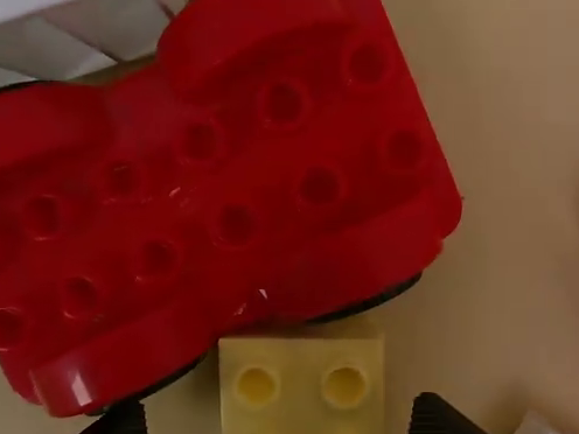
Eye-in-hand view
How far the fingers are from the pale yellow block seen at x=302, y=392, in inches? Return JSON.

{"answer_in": 0.5}

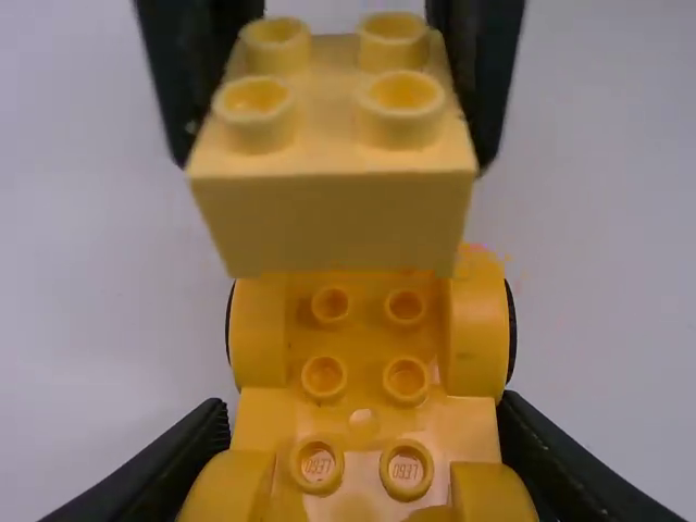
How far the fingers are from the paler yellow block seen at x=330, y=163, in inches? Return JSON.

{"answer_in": 2.6}

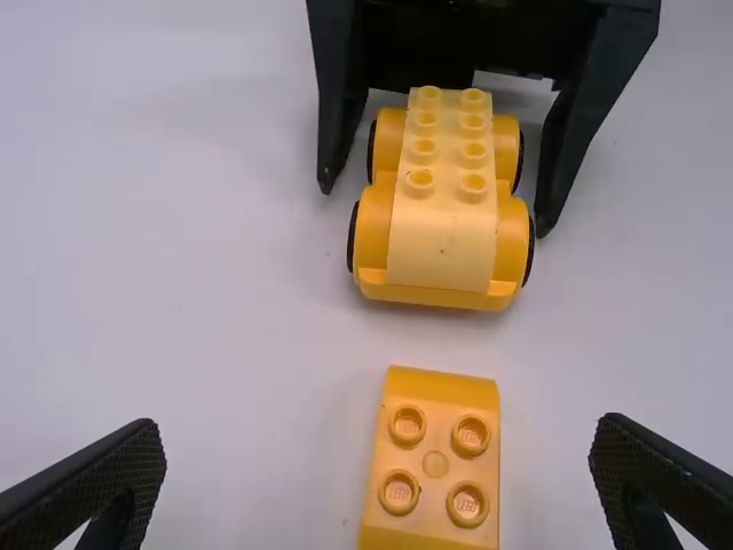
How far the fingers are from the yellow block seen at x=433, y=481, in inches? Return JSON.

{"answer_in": 1.0}

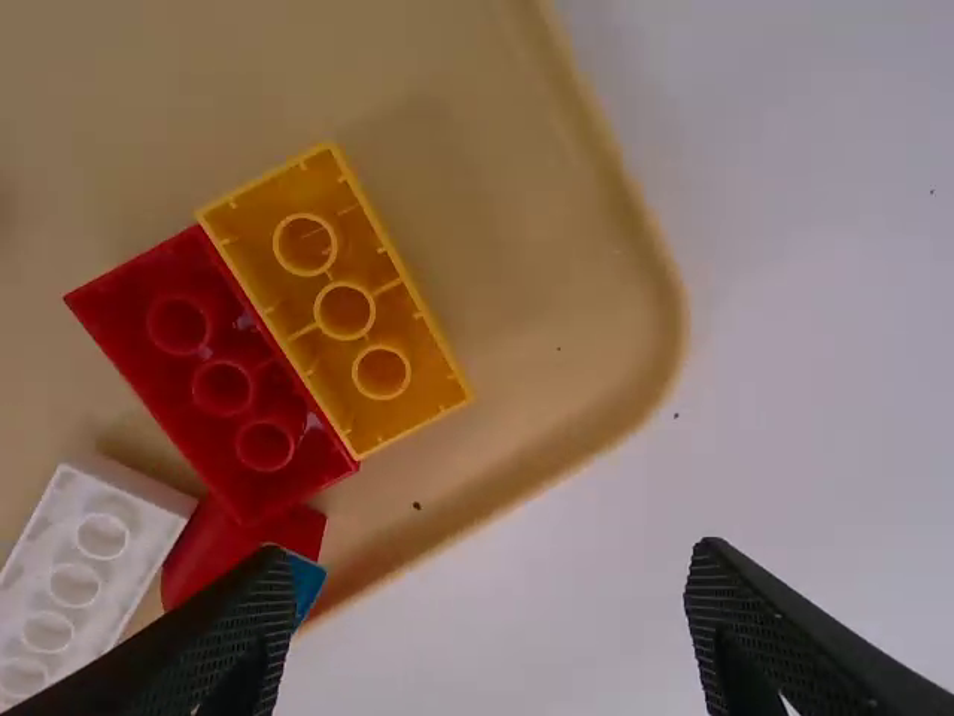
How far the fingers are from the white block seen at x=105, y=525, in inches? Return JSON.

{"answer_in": 4.4}

